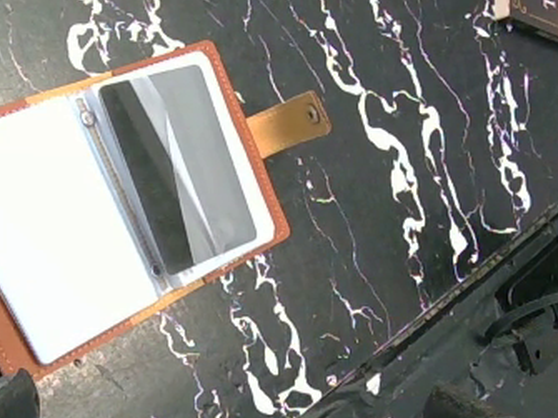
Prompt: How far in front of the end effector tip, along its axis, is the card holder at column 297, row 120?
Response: 19.2cm

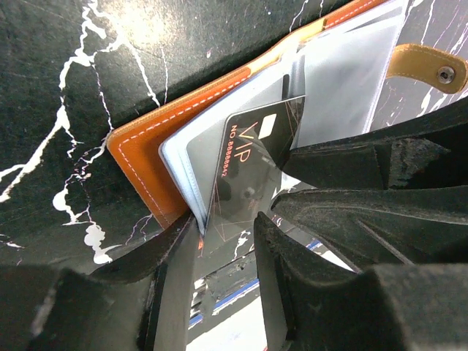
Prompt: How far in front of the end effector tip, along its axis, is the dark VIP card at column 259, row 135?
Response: 1.6cm

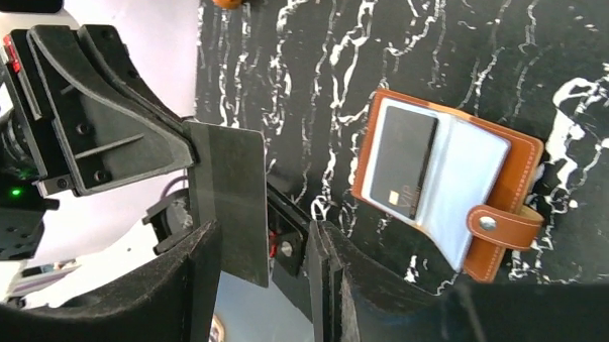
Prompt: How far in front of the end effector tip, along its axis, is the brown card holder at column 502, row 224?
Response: 4.4cm

